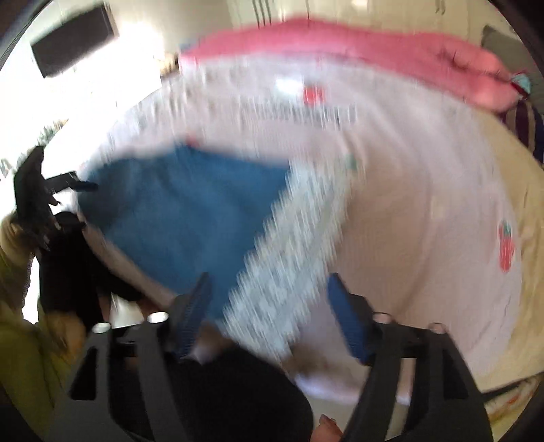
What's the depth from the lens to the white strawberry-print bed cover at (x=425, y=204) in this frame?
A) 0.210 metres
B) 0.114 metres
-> A)
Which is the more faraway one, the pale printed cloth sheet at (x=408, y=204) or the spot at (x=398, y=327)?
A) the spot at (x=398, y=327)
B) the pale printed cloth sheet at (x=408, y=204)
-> B)
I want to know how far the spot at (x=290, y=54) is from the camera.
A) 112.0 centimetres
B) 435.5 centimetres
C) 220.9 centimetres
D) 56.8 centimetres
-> D)
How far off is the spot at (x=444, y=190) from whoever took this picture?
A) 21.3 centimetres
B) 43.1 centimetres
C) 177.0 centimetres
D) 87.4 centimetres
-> A)
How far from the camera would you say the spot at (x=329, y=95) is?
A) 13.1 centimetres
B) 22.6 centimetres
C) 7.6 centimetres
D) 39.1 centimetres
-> D)
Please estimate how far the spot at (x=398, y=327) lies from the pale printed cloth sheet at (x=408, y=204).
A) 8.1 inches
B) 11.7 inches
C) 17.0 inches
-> A)
